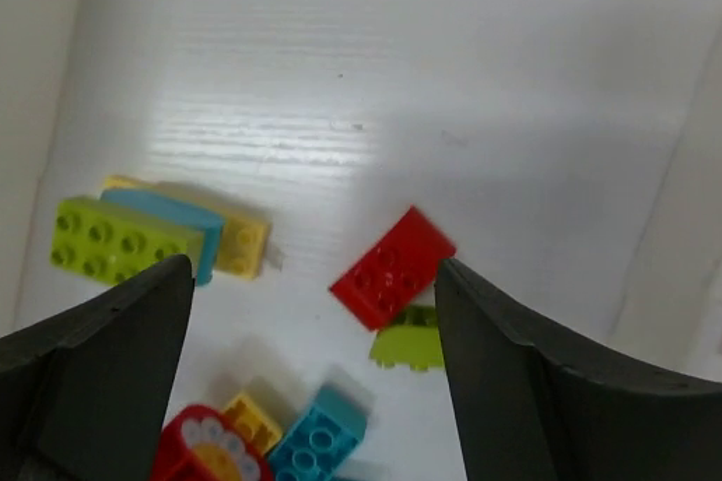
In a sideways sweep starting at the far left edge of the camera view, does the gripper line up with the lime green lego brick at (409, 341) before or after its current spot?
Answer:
after
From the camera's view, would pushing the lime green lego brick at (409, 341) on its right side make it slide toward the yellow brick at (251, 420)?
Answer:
yes
